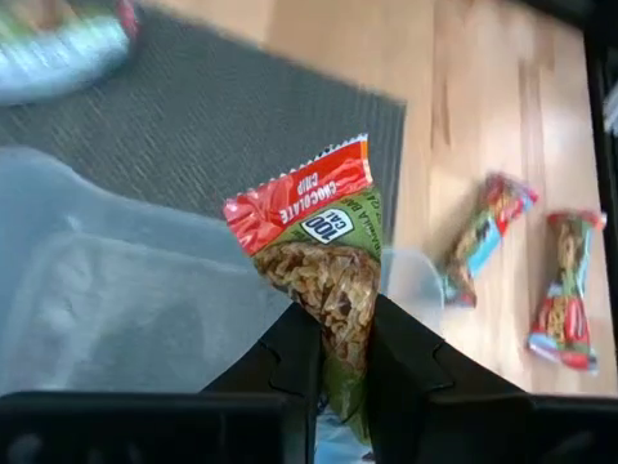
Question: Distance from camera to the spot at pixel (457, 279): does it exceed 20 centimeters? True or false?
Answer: True.

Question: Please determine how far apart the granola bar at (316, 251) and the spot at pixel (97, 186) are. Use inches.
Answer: 7.1 inches.

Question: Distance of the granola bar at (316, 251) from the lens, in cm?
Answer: 8.8 centimeters.

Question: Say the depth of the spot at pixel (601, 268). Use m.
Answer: 0.373 meters.

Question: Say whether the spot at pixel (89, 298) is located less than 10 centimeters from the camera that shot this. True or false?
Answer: False.

